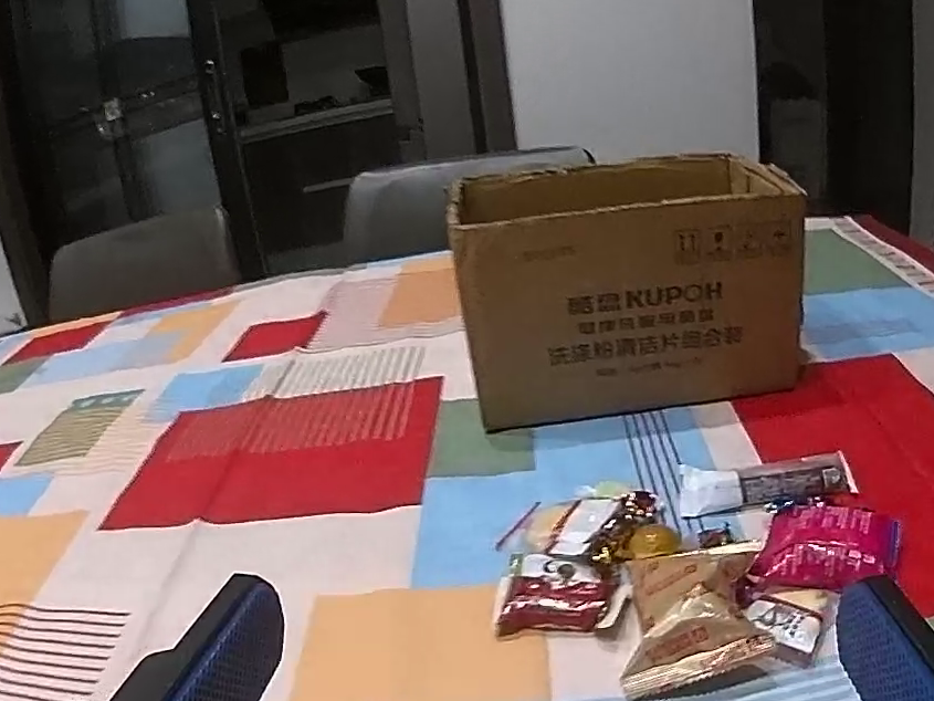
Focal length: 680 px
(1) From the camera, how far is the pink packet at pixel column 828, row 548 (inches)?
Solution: 12.1 in
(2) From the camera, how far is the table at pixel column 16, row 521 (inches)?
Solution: 16.7 in
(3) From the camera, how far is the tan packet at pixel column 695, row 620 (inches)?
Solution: 10.7 in
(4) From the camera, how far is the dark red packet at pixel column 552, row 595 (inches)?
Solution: 12.4 in
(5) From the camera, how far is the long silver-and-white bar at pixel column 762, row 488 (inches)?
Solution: 14.8 in
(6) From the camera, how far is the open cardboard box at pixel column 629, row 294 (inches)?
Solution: 17.1 in
